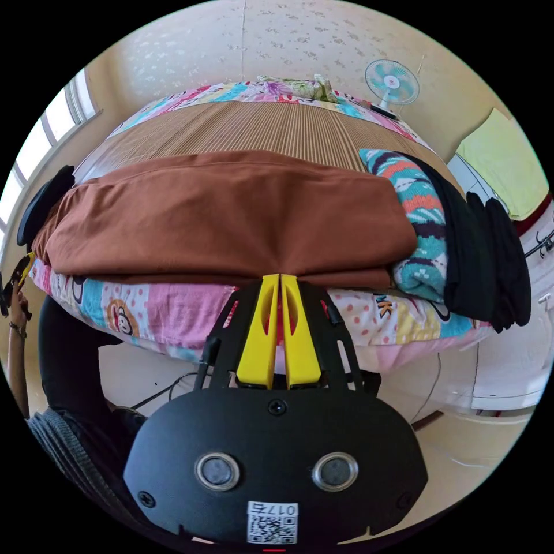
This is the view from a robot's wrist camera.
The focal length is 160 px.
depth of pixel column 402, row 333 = 0.207 m
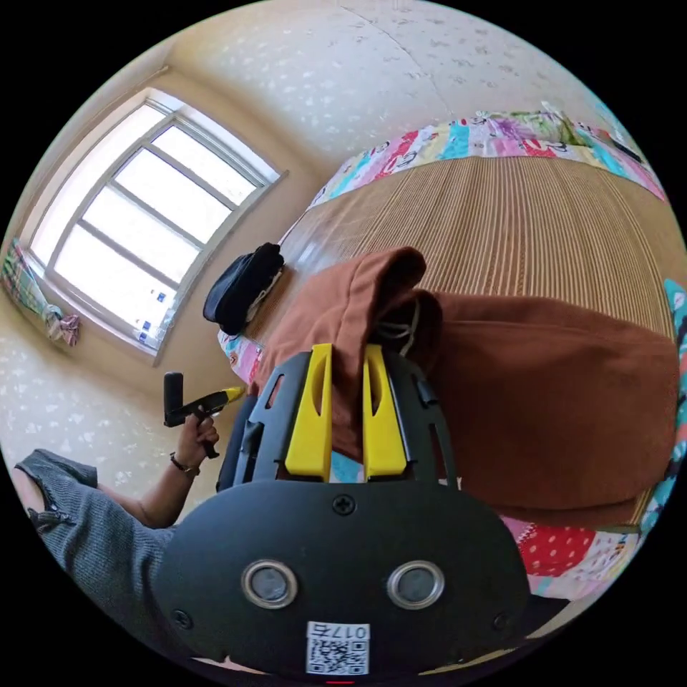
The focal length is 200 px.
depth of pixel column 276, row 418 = 0.074 m
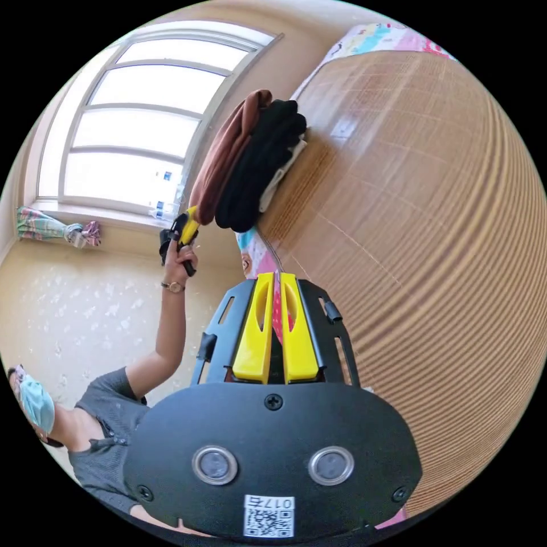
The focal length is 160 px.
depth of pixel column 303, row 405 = 0.043 m
